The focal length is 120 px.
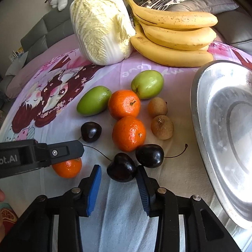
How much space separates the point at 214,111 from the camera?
0.122 metres

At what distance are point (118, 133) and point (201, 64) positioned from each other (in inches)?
7.82

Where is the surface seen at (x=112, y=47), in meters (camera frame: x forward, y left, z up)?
(0.177, 0.020, 0.139)

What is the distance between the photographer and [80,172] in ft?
0.423

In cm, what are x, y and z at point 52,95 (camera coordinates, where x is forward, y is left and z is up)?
(24.3, 17.6, 7.9)

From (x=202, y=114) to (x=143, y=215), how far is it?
0.395ft

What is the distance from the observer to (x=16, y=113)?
0.262 m

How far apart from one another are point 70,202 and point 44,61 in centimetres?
88.8

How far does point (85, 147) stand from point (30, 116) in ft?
0.725

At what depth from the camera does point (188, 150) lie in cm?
11.2

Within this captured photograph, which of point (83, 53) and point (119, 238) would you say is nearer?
point (119, 238)

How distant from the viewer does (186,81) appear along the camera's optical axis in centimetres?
15.9

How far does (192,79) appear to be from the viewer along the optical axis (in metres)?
0.158

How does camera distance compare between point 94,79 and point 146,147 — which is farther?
point 94,79

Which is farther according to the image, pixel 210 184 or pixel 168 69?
pixel 168 69

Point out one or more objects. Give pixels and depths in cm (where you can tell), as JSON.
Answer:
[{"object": "napa cabbage", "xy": [101, 31]}, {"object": "lone cherry", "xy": [91, 132], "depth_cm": 13.9}, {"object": "steel plate", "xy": [200, 108], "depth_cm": 10.9}, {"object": "dark cherry", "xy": [121, 167], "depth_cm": 10.5}]

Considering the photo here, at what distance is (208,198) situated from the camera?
0.080 m

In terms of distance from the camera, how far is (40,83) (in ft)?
0.945
